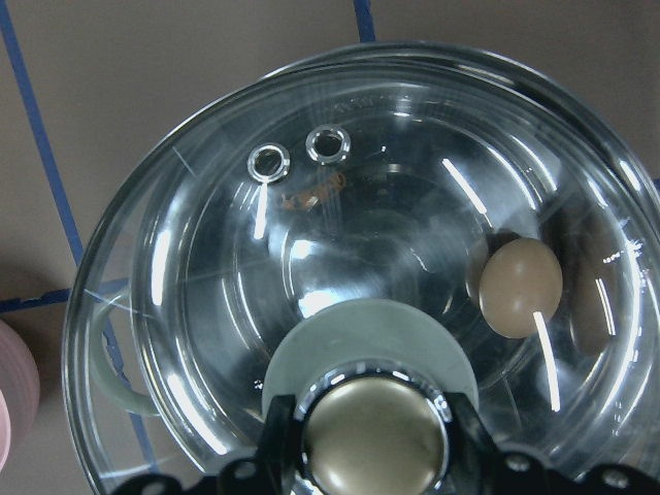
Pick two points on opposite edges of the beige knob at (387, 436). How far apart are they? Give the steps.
Real span ~ 3.8 cm
Opposite edges: (305, 436), (441, 436)
Span in pixels = 441 - 305 = 136 px
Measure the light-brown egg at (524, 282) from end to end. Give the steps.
Real span ~ 5.0 cm
Opposite edges: (484, 318), (555, 257)
Span in pixels = sqrt((555 - 484)**2 + (318 - 257)**2) = 94 px
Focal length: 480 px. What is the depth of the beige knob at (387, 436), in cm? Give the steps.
Depth = focal length * real span / span in pixels = 480 * 3.8 / 136 = 13.4 cm
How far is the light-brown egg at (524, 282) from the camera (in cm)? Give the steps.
Depth = focal length * real span / span in pixels = 480 * 5.0 / 94 = 25.5 cm
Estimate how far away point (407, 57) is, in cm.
17.8
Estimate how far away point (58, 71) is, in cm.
33.2
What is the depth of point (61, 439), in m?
0.399
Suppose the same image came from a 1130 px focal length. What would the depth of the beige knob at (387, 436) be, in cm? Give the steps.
Depth = focal length * real span / span in pixels = 1130 * 3.8 / 136 = 31.6 cm
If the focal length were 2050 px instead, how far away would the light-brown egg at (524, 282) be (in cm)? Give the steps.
Depth = focal length * real span / span in pixels = 2050 * 5.0 / 94 = 109.0 cm
